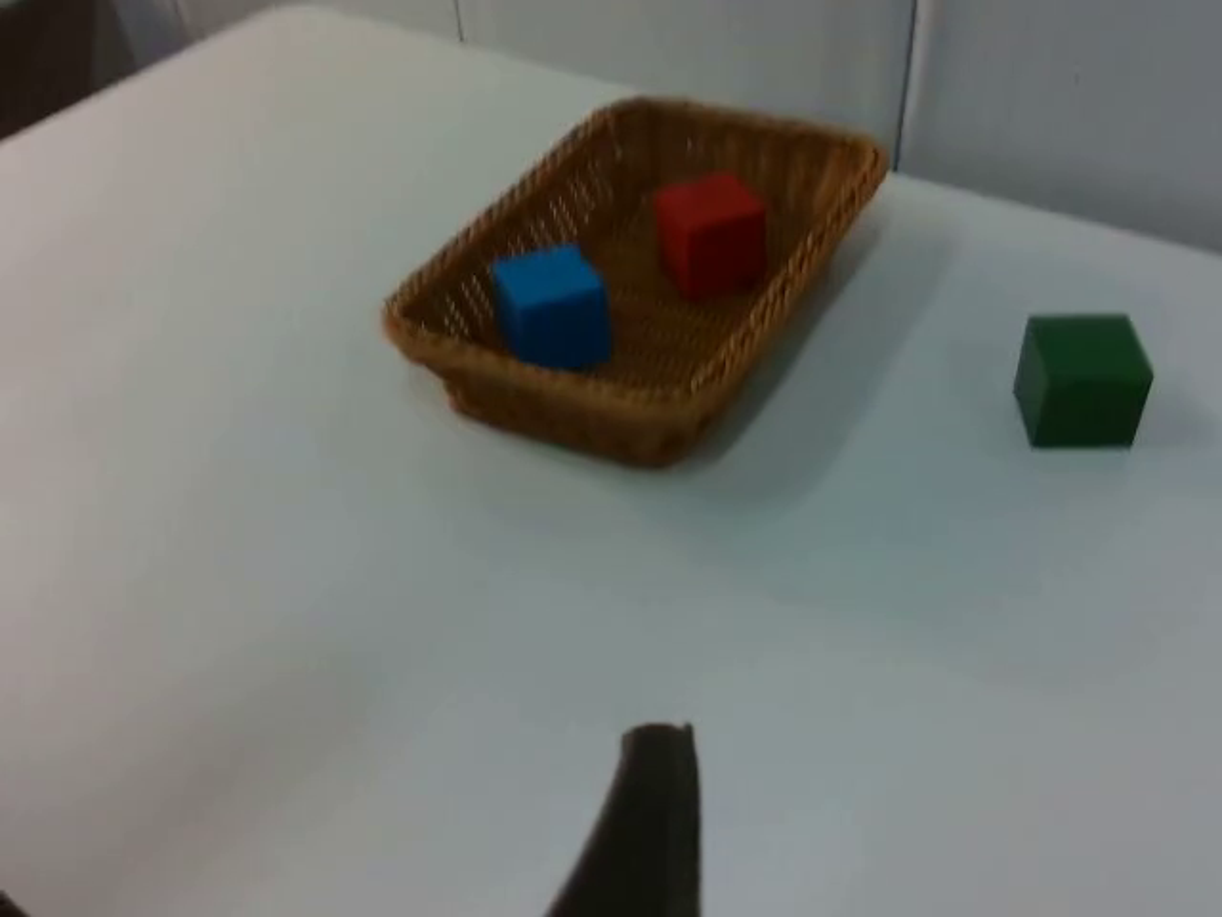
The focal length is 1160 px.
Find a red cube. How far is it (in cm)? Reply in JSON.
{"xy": [711, 218], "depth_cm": 65.0}
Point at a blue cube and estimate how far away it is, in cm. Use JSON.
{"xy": [554, 316], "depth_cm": 60.8}
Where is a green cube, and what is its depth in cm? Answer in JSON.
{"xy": [1083, 381], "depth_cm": 55.1}
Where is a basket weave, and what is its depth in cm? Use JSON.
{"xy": [680, 362], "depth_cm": 64.1}
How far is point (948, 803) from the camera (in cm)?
44.8
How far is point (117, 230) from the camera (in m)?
0.798
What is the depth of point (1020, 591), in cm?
52.1
